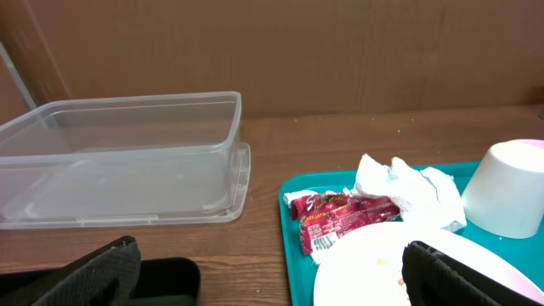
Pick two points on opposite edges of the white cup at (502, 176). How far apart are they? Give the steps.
Real span ≈ 10.1 cm
Edges: (502, 143), (502, 235)
Span in the image = 235 - 143 = 92 px
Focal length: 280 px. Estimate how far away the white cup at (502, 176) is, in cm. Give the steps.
Depth = focal length × real span / span in the image = 280 × 10.1 / 92 = 30.7 cm
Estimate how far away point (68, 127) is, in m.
0.456
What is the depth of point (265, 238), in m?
0.316
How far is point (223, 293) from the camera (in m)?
0.259
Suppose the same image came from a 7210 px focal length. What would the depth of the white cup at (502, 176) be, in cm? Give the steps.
Depth = focal length × real span / span in the image = 7210 × 10.1 / 92 = 791.5 cm
